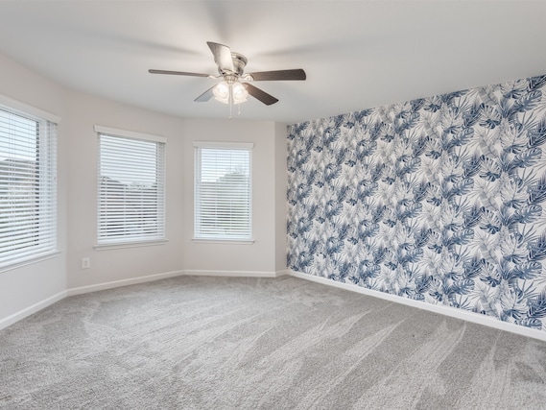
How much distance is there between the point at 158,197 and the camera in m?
4.50

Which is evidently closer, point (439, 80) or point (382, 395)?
point (382, 395)

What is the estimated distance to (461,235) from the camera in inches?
129

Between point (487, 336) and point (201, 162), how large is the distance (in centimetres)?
404

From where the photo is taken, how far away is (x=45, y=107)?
3.26m

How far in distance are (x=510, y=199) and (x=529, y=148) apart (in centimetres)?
49

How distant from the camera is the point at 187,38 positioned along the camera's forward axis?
231 cm

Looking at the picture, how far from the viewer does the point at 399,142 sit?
373cm

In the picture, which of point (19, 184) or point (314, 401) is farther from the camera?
point (19, 184)

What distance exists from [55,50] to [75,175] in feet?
5.19

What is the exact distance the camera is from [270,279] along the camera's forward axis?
181 inches

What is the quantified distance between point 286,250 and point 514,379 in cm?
318

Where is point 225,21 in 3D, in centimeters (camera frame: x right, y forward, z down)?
(-33, 210, -124)

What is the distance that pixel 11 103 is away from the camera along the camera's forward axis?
2.81 m

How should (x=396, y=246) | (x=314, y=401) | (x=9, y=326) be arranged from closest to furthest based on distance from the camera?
(x=314, y=401)
(x=9, y=326)
(x=396, y=246)

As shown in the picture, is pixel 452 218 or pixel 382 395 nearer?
pixel 382 395

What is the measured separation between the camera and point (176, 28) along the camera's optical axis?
7.17 feet

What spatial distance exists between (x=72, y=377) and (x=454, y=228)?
11.9 ft

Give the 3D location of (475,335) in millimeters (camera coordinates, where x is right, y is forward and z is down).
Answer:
(1836, 2845, 1184)

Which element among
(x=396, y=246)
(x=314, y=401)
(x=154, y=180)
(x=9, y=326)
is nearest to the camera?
(x=314, y=401)

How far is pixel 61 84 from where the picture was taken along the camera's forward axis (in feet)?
11.3

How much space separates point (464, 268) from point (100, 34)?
154 inches

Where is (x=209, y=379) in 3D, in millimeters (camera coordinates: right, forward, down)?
(-428, 2092, 1179)
